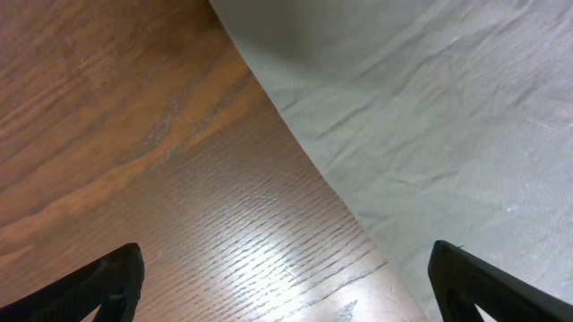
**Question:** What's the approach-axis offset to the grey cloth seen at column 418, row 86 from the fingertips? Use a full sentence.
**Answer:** Along the tool axis, the grey cloth seen at column 418, row 86 sits beyond the tool tip by 0.123 m.

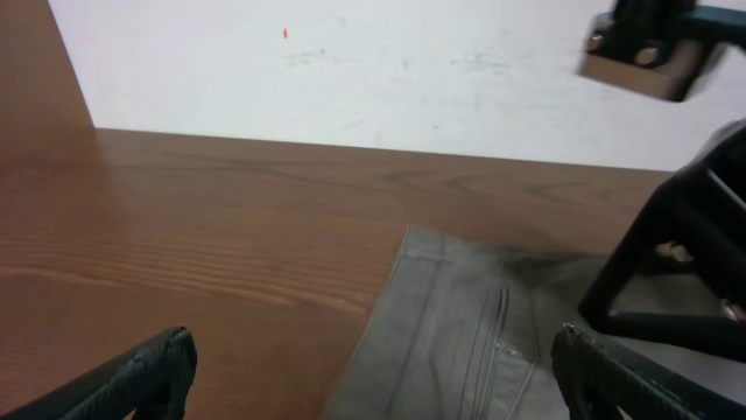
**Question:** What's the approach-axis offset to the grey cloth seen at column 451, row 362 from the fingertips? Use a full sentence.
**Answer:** Along the tool axis, the grey cloth seen at column 451, row 362 sits beyond the tool tip by 0.135 m.

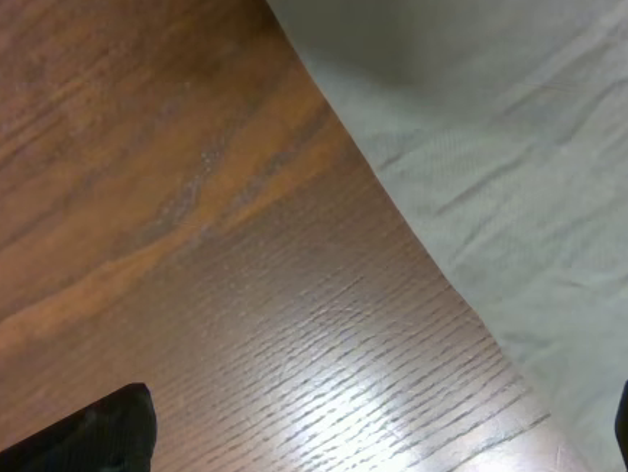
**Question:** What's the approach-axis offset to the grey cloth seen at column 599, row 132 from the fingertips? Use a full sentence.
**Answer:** Along the tool axis, the grey cloth seen at column 599, row 132 sits beyond the tool tip by 0.123 m.

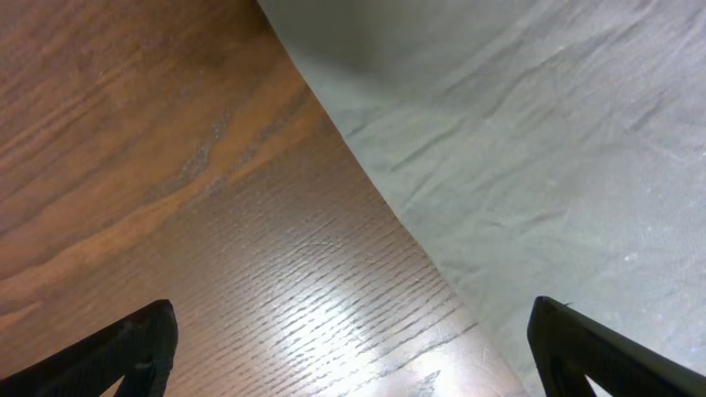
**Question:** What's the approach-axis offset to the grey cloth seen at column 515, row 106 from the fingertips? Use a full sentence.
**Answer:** Along the tool axis, the grey cloth seen at column 515, row 106 sits beyond the tool tip by 0.123 m.

